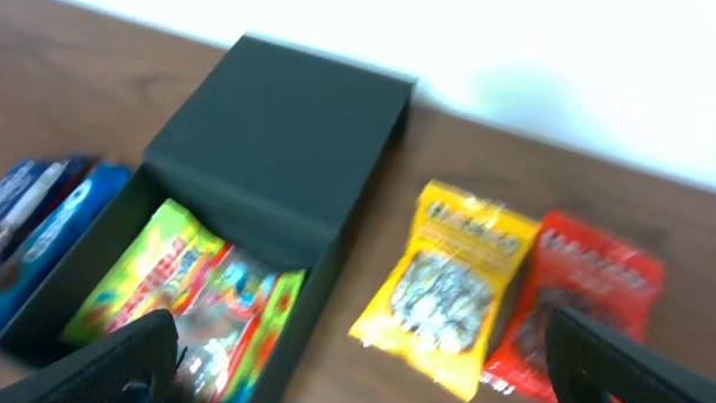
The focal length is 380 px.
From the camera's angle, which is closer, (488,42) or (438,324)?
(438,324)

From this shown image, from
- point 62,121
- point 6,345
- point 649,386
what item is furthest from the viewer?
point 62,121

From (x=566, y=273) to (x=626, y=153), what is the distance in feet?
0.630

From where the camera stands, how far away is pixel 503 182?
408 mm

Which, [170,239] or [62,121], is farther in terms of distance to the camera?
[62,121]

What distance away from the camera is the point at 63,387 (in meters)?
0.060

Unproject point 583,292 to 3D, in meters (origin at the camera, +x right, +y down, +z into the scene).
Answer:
(0.193, 0.078, 0.322)

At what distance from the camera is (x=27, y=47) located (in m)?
0.536

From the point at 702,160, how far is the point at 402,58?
0.340 metres

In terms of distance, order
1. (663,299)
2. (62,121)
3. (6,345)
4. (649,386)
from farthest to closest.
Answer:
(62,121)
(663,299)
(6,345)
(649,386)

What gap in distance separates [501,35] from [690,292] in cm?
30.2

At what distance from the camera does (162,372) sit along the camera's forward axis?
0.089 metres

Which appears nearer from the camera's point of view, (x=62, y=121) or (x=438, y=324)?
(x=438, y=324)

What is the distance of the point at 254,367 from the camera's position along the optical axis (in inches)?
12.36

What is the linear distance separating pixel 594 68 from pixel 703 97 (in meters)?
0.098

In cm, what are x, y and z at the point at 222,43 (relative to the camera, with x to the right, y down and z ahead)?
(-19.0, -22.2, 52.7)

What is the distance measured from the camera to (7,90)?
0.499 meters

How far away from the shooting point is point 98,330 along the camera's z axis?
337 millimetres

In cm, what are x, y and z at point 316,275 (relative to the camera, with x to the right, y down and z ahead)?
(-3.2, 5.7, 29.2)

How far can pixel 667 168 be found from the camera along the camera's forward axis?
16.49 inches

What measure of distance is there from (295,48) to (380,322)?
0.957ft

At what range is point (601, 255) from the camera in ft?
1.128

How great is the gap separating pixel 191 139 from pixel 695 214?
0.504 meters
